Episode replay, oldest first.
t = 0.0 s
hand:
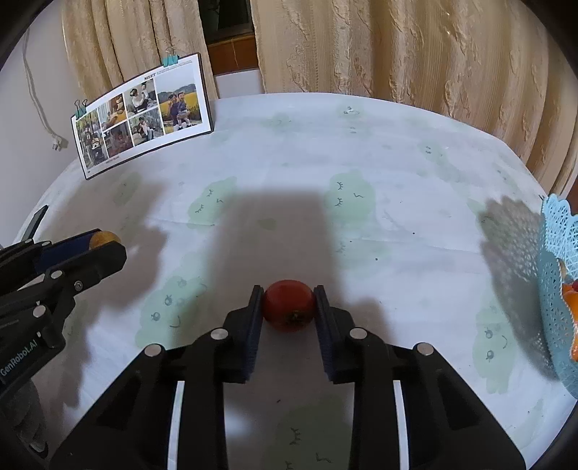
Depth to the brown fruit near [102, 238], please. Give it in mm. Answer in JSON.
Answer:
{"estimate_mm": 102}
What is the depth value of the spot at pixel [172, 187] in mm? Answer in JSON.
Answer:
{"estimate_mm": 221}
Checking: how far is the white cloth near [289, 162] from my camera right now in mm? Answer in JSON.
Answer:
{"estimate_mm": 224}
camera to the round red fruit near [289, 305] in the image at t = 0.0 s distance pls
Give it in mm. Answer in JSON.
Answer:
{"estimate_mm": 104}
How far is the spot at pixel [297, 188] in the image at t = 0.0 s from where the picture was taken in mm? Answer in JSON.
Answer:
{"estimate_mm": 195}
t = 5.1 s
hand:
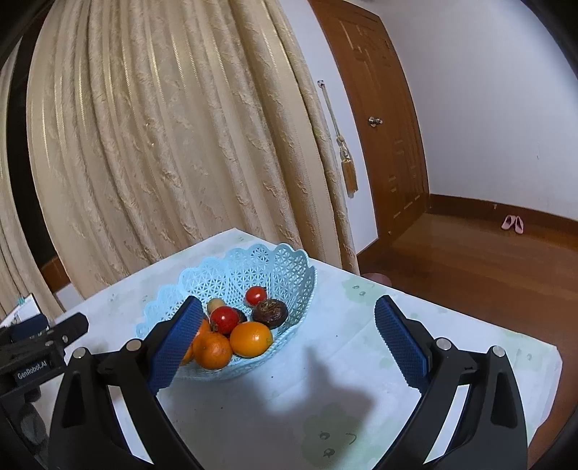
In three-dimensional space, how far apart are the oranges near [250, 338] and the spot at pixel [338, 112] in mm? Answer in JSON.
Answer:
{"estimate_mm": 1279}
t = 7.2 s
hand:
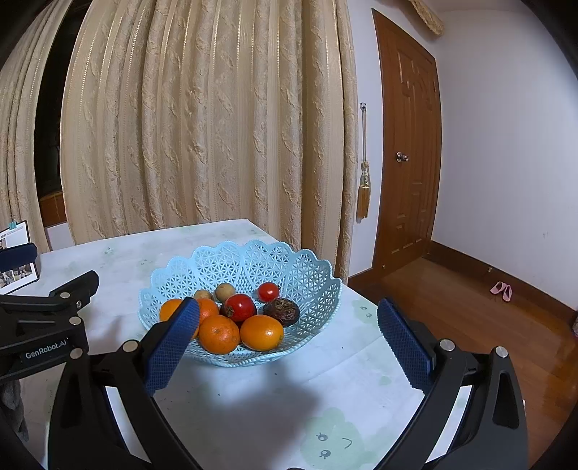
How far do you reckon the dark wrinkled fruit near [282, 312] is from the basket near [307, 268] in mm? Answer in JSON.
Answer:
{"estimate_mm": 77}
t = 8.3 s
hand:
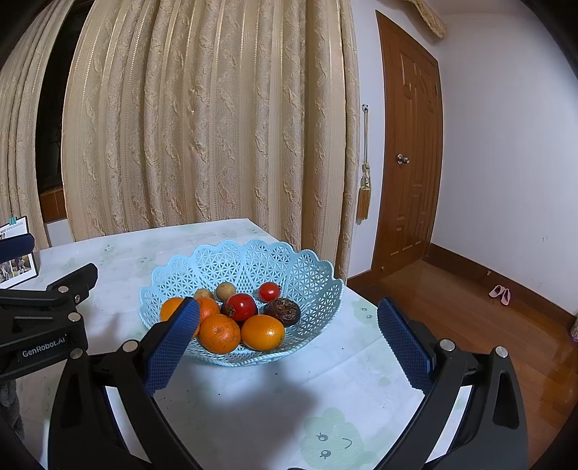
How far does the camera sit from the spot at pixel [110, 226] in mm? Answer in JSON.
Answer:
{"estimate_mm": 576}
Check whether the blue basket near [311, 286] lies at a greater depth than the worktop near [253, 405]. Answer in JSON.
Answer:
{"estimate": true}
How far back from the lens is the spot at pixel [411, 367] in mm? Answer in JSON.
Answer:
{"estimate_mm": 66}
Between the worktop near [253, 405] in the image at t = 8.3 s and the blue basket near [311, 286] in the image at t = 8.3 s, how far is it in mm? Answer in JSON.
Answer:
{"estimate_mm": 157}
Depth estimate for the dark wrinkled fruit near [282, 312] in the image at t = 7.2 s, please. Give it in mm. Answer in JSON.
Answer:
{"estimate_mm": 221}
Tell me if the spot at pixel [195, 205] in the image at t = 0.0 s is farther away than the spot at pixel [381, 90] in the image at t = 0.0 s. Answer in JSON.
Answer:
{"estimate": false}
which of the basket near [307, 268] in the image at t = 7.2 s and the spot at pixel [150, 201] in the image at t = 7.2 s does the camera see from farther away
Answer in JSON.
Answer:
{"estimate": "spot at pixel [150, 201] in the image at t = 7.2 s"}
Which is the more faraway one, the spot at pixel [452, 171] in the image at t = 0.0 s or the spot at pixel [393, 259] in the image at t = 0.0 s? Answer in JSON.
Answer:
{"estimate": "spot at pixel [452, 171] in the image at t = 0.0 s"}
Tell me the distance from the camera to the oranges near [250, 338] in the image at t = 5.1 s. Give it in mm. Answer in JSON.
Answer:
{"estimate_mm": 182}
